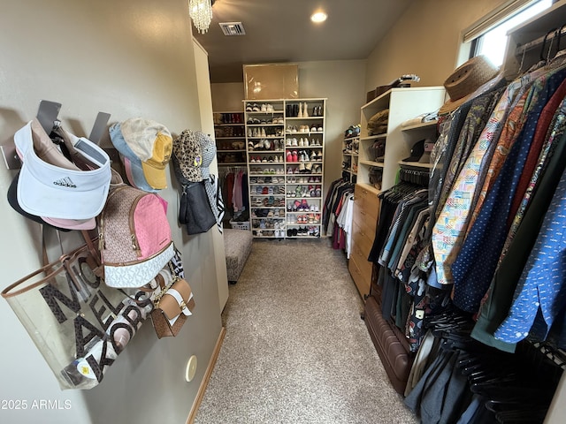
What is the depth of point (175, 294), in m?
0.82
